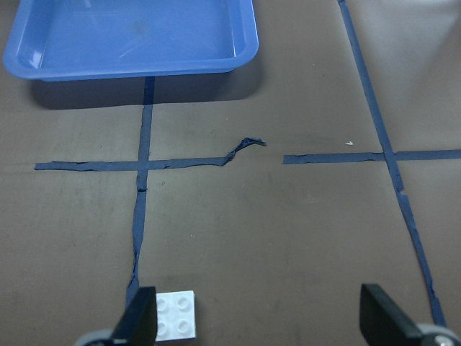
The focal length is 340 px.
The separation between the fingertips and the white block measures 104 mm.
To center on the blue tray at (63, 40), the arm must translate left.
Ignoring sideways offset, the blue tray is ahead of the fingertips along the approach axis by 254 mm.
